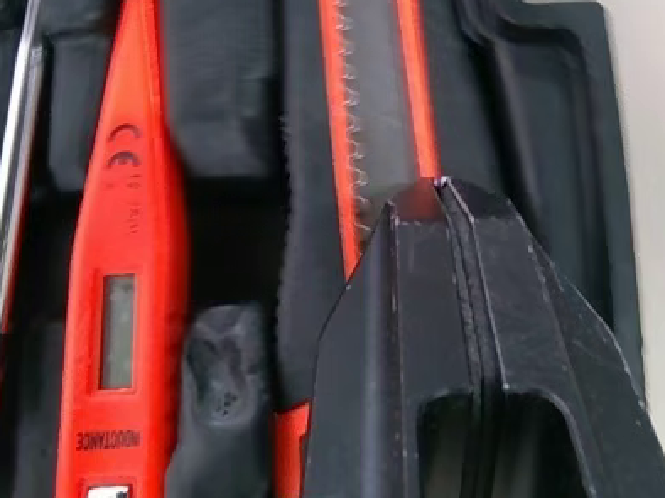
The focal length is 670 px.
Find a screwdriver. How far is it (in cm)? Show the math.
Location: (129, 250)
Opposite edges: (74, 237), (186, 245)
Size in pixels = sqrt((186 - 74)^2 + (245 - 237)^2) = 112 px
Actual size ≈ 1.7 cm
Distance from the camera = focal length * actual size / size in pixels = 670 * 1.7 / 112 = 10.2 cm
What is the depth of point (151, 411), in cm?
9.9
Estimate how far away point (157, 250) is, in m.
0.106
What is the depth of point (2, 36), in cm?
12.0
